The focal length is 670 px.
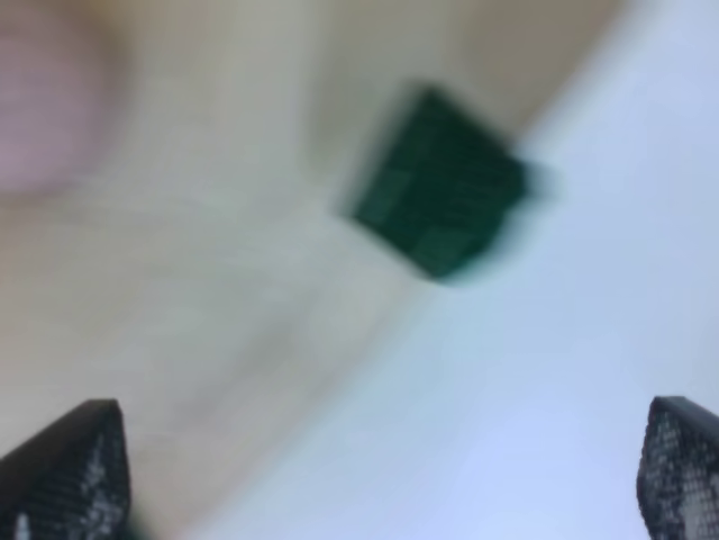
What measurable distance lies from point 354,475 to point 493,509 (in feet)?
0.178

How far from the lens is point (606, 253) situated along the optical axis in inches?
9.51

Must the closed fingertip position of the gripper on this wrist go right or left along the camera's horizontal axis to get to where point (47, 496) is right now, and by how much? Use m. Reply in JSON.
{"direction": "left", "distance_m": 0.046}

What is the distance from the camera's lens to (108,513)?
0.363 feet

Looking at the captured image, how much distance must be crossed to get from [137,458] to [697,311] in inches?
8.83

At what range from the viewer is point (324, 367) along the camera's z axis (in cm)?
26.5

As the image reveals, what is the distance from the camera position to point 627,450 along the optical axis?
24.6 cm

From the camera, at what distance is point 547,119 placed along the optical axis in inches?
9.46

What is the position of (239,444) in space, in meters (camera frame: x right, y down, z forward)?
(-0.048, 0.069, 0.276)

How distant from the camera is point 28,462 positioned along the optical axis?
0.303 ft

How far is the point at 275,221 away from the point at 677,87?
0.150 m

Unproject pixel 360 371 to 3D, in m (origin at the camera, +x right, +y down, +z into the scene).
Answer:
(0.001, 0.038, 0.263)

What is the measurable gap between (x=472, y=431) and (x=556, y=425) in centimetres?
3.1

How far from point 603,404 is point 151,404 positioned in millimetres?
177

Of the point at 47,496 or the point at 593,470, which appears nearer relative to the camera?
the point at 47,496

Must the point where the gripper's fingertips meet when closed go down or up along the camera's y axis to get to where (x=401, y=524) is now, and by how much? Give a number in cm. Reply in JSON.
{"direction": "down", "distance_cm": 6.6}

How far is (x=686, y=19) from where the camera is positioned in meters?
0.229

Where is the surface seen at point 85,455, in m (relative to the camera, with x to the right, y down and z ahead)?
(-0.040, 0.027, 0.102)

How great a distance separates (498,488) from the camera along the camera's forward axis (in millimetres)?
256

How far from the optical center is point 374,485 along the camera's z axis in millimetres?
265

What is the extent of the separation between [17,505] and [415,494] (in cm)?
19.8

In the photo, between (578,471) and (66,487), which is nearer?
(66,487)

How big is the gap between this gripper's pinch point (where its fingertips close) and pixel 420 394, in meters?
0.141

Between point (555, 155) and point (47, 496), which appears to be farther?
point (555, 155)

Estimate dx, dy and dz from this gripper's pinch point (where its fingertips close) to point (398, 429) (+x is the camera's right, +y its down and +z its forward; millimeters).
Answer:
(11, 29, 142)
